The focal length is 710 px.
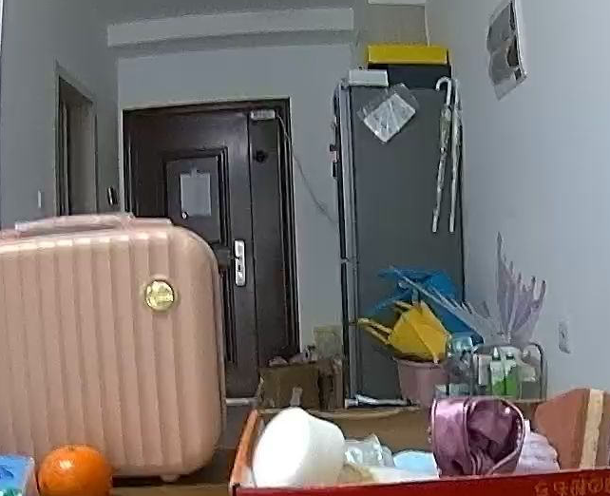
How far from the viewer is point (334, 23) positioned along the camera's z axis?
4.649m

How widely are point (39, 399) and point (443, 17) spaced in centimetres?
318.9

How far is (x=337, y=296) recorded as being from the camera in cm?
491.2

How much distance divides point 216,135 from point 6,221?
2.288 metres

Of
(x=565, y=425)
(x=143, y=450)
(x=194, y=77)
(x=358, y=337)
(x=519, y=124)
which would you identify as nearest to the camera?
(x=565, y=425)

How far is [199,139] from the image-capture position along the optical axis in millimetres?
4898

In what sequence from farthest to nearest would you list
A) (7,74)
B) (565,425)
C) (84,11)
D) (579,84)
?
(84,11) → (7,74) → (579,84) → (565,425)

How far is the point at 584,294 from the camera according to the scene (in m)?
1.860

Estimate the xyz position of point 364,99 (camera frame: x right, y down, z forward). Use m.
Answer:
(0.266, -0.688, 3.213)

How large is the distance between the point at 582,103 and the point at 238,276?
10.967 feet

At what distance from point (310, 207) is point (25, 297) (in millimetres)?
4323

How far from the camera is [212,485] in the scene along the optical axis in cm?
61.2

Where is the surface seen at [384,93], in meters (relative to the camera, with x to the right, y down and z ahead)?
(0.356, -0.719, 3.214)

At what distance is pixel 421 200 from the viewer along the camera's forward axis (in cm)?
321.6

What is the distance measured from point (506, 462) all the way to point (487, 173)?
2481 millimetres

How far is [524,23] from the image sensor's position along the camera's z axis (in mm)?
2231

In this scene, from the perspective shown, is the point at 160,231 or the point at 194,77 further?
the point at 194,77

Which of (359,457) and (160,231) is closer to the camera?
(359,457)

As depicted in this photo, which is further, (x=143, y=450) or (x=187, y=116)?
(x=187, y=116)

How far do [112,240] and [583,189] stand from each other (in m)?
1.559

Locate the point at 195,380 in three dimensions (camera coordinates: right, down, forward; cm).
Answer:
(-9.8, 11.6, 62.0)

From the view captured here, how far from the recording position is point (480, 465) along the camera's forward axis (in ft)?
1.415

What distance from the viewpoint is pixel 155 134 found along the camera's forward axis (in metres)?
4.884
